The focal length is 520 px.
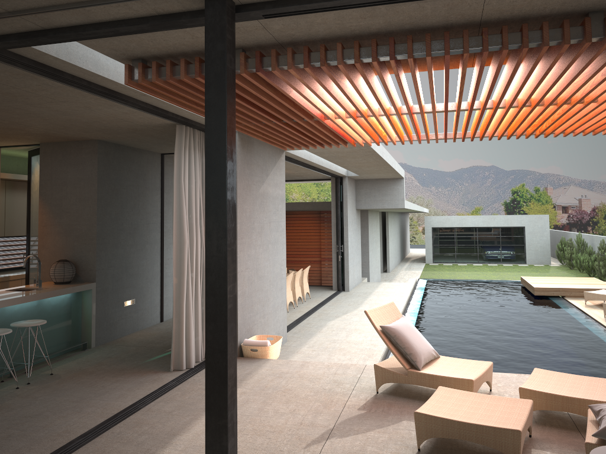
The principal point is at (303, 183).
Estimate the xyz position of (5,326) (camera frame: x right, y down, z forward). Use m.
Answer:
(-3.46, 1.67, 6.09)

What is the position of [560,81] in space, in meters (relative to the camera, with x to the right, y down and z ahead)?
(2.05, -0.81, 4.15)

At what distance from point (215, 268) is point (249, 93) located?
1.98 m

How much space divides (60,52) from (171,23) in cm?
125

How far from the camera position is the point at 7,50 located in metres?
3.57

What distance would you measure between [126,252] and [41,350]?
228cm

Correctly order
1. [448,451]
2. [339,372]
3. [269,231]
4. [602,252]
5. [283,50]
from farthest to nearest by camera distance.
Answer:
1. [602,252]
2. [269,231]
3. [339,372]
4. [448,451]
5. [283,50]

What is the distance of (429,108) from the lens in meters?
5.10

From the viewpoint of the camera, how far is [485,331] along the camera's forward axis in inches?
372

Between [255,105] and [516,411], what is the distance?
3.30 m

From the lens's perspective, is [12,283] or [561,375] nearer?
[561,375]

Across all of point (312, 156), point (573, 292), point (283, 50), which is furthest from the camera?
point (573, 292)

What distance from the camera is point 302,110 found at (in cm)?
500

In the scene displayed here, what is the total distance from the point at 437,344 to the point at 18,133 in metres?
7.04

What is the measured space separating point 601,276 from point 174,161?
2050cm

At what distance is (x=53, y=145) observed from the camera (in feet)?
25.4

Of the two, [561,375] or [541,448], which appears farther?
[561,375]

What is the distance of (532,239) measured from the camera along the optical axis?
29419 millimetres

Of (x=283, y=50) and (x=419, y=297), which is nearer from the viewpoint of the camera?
(x=283, y=50)

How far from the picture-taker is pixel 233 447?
264 cm

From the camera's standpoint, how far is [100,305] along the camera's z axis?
7.51m

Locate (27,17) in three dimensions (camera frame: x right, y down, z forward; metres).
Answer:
(-1.58, -0.95, 3.00)

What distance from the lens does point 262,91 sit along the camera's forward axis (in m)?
4.22
